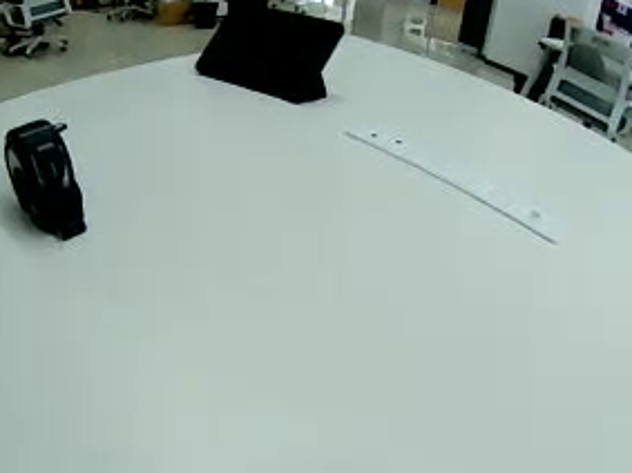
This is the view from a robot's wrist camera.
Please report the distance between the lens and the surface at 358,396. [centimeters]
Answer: around 28.5 centimetres
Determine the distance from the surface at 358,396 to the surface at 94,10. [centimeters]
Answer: around 571.8 centimetres
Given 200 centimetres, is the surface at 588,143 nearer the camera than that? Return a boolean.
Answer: true
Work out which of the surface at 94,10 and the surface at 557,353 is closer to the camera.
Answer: the surface at 557,353
